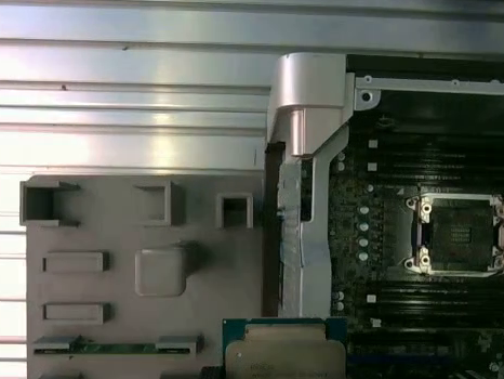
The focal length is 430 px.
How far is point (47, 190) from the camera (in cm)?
38.2
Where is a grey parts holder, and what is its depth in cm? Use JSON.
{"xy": [142, 262], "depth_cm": 25.9}
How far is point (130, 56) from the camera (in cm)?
40.4
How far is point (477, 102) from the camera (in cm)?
26.3
